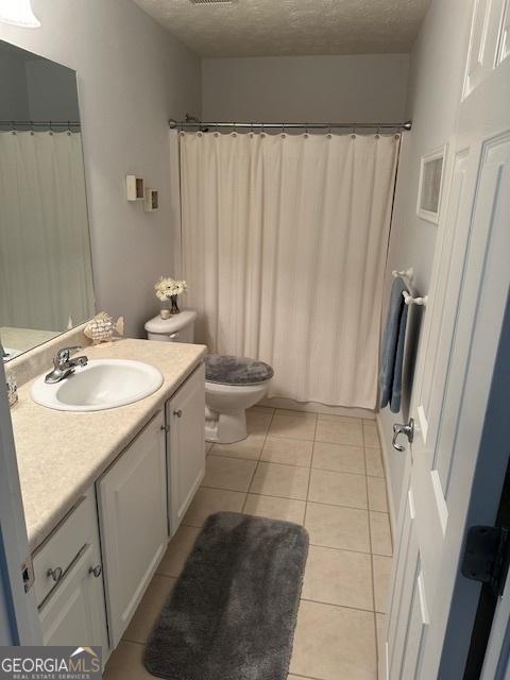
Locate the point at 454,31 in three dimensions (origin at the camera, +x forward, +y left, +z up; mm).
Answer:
(1659, -713, 1105)

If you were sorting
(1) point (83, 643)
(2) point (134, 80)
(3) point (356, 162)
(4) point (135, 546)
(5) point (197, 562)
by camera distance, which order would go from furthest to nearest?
1. (3) point (356, 162)
2. (2) point (134, 80)
3. (5) point (197, 562)
4. (4) point (135, 546)
5. (1) point (83, 643)

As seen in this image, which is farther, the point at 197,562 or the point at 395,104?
the point at 395,104

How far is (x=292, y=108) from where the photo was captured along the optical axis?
134 inches

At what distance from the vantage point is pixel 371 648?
1668 millimetres

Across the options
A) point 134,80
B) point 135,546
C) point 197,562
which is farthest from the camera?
point 134,80

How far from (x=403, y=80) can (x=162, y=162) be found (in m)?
1.77

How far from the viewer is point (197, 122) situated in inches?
128

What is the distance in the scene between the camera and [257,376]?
2.79m

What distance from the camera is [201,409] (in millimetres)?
2188

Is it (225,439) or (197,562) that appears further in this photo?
(225,439)

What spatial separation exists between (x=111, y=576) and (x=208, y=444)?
1.58 metres

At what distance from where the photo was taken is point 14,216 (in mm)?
1690

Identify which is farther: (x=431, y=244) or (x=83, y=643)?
(x=431, y=244)

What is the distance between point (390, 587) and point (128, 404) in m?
1.04

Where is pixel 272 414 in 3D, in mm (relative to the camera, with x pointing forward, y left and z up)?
(3367, -127, -544)

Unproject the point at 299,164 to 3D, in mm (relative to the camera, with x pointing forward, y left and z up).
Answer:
(2926, -278, 1110)

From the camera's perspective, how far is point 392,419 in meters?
2.58

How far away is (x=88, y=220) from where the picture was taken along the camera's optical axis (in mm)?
2115

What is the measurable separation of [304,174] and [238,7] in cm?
95

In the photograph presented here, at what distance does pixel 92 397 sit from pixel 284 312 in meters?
1.66

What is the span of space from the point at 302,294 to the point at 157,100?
4.86 ft

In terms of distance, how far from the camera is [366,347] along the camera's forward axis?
317 cm
